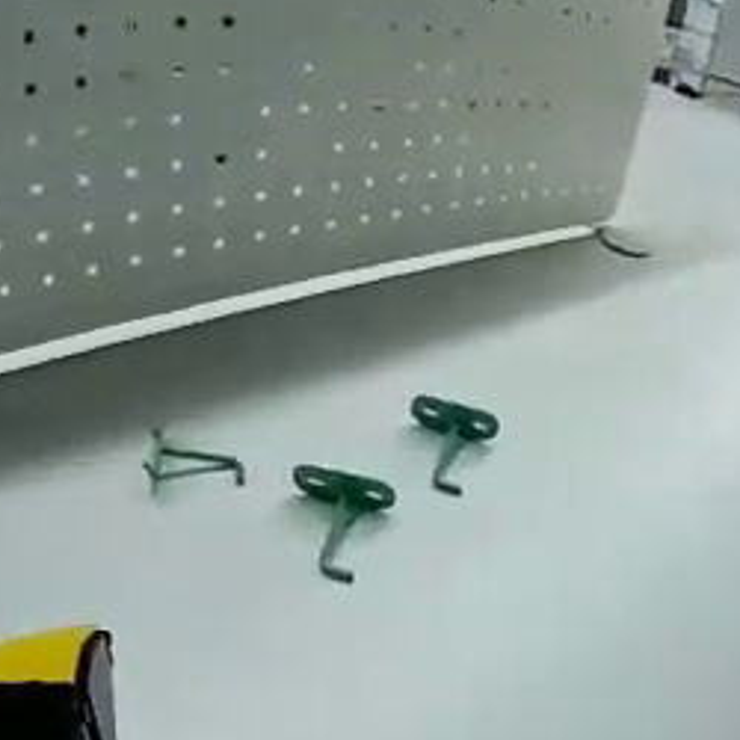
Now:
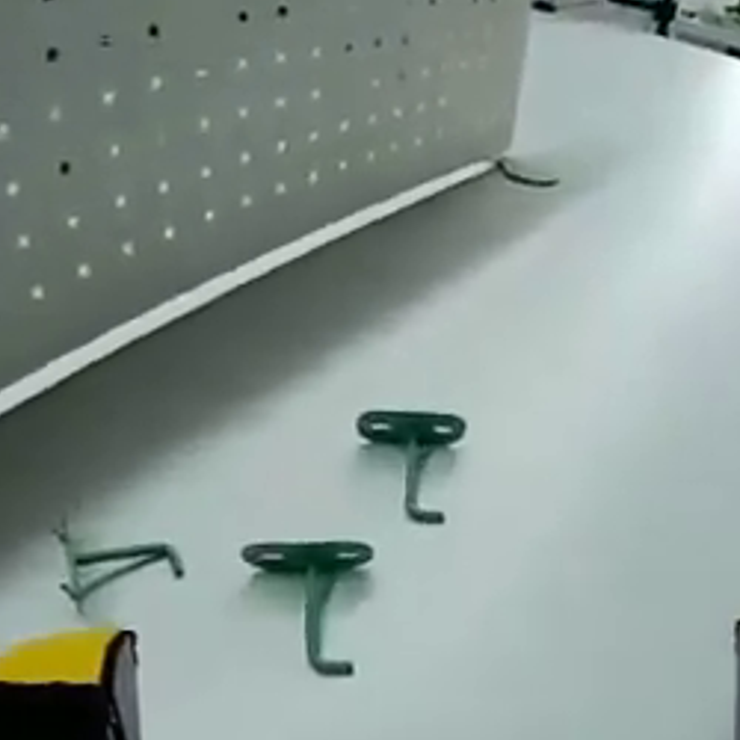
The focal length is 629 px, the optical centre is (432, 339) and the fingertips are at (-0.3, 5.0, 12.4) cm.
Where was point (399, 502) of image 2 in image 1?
[428, 472]
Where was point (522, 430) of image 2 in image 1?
[555, 447]
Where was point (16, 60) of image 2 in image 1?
[169, 69]
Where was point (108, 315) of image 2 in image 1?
[195, 292]
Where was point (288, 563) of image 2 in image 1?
[325, 491]
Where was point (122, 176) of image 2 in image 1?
[232, 181]
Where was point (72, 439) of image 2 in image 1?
[169, 371]
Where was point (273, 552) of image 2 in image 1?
[318, 477]
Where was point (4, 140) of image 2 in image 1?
[137, 131]
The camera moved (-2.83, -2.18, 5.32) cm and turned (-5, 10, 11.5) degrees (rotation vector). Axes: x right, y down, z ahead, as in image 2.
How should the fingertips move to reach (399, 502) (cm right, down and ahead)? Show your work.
Match in image 1: (428, 472)
Lens distortion: small
Corrected for the turn = (428, 472) rotated by (5, -10, -11.5) degrees = (340, 426)
Shift in y = 426 - 502 = -76 px
Pixels from centre = 426 - 339 = 87 px
Depth = (focal length * move down - pixels from centre * move ahead) / shift = (629 * (-2.18) - 87 * 5.32) / (-76) = (-1371.22 - 462.84) / (-76) = -1834.06 / (-76) = 24.1 cm
Right of the camera ≈ -1.3 cm
Down from the camera ≈ 6.4 cm
Offset = (right, down, depth) - fingertips = (-1.3, 6.4, 24.1) - (-0.3, 5.0, 12.4) = (-1.0, 1.4, 11.7) cm
Would the fingertips close on that exact spot? no
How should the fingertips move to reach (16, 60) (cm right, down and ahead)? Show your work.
Match in image 1: (169, 69)
Lens distortion: too large to triangulate
Depth by eye ≈ 18.9 cm
Right of the camera ≈ -16.3 cm
Down from the camera ≈ -10.9 cm
Offset = (right, down, depth) - fingertips = (-16.3, -10.9, 18.9) - (-0.3, 5.0, 12.4) = (-16.0, -15.9, 6.5) cm
Would the fingertips close on that exact spot? no
